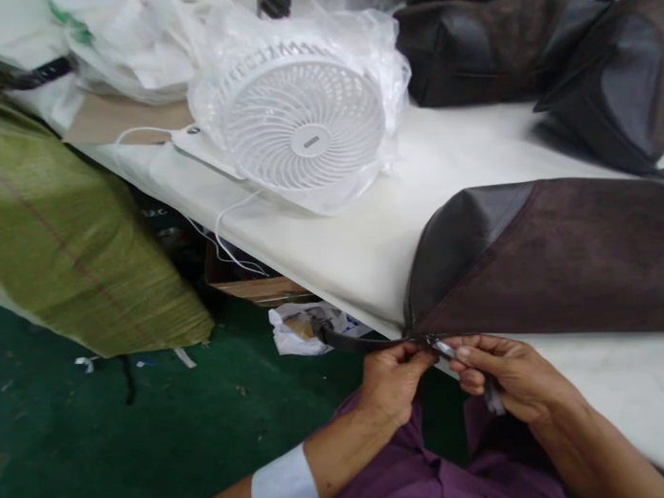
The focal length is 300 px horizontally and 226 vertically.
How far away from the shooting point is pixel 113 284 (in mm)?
818

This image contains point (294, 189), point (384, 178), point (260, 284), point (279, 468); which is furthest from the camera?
point (260, 284)

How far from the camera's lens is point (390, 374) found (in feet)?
0.92

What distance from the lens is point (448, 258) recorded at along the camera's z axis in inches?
11.05

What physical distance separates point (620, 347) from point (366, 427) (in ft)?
0.97

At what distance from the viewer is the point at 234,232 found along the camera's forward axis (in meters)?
0.47

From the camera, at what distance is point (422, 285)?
0.29 metres

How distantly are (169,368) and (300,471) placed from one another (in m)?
1.12

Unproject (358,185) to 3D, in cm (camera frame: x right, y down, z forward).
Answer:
(3.8, -11.4, 43.2)

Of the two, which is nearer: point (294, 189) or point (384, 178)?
point (294, 189)

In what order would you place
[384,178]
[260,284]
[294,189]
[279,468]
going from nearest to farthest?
[279,468], [294,189], [384,178], [260,284]

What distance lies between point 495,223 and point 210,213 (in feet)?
1.30

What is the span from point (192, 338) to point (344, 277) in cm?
98.3

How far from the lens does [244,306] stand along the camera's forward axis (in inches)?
47.80

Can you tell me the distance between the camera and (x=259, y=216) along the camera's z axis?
43.9cm

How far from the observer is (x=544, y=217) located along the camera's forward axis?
0.26 metres

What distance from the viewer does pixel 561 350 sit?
28.6cm

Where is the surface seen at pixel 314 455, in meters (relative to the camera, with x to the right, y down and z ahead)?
(-0.016, 0.244, 0.235)

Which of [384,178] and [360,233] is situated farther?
[384,178]

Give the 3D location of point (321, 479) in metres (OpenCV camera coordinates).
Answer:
(-0.011, 0.267, 0.227)

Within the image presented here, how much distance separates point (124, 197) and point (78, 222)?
0.372ft

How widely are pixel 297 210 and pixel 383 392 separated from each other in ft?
1.06
